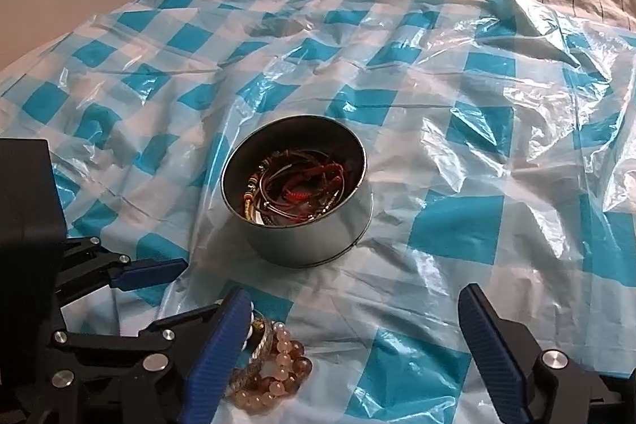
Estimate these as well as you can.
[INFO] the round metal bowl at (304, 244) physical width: 4 inches
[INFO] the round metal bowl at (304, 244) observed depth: 8 inches
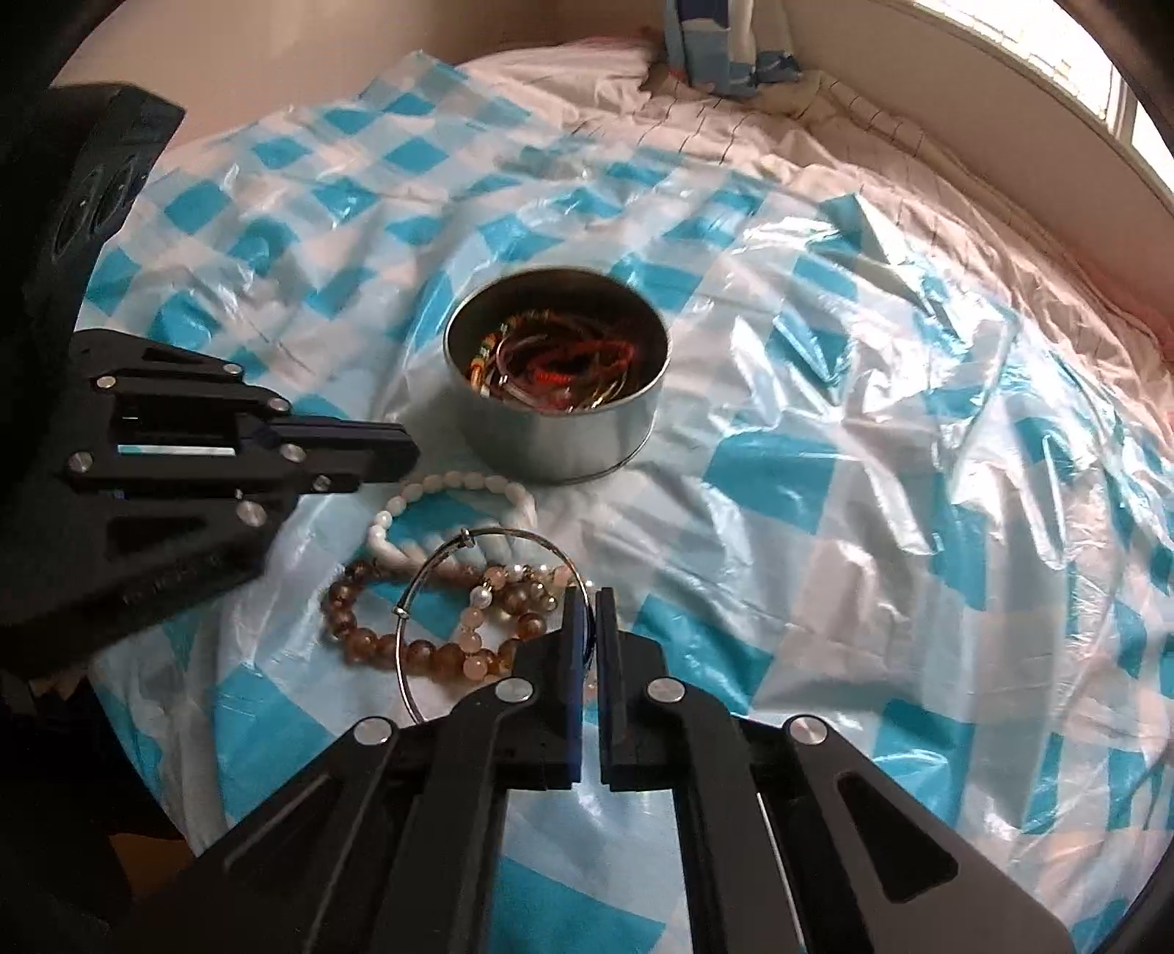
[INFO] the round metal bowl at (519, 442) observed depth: 7 inches
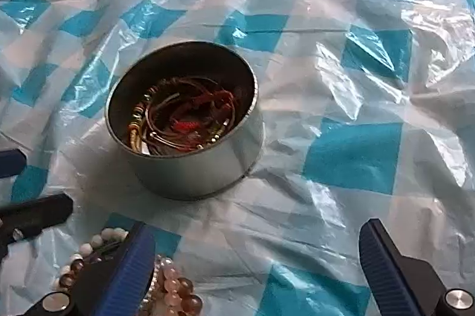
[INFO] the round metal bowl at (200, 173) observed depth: 8 inches
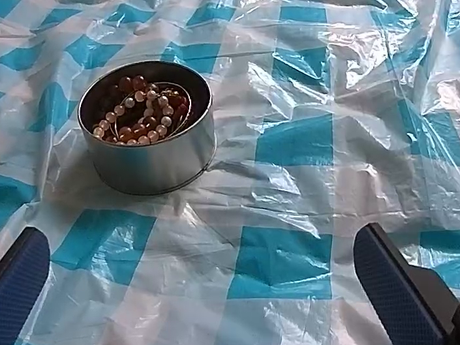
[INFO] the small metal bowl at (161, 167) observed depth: 10 inches
